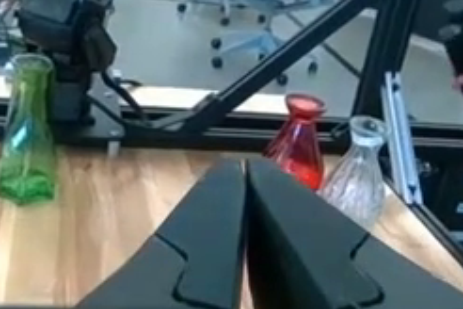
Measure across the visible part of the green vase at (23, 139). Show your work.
Real size ≈ 13.6 cm
Edges: (23, 55), (23, 204)
Size in pixels = 204 − 55 = 149 px
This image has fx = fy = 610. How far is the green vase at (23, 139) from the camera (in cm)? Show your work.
Distance = focal length × real size / size in pixels = 610 × 13.6 / 149 = 55.7 cm
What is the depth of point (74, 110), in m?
0.661
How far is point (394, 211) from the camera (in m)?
0.642
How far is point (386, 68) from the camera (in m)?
0.704
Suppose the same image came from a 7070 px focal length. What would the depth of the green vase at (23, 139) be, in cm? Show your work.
Distance = focal length × real size / size in pixels = 7070 × 13.6 / 149 = 645.3 cm
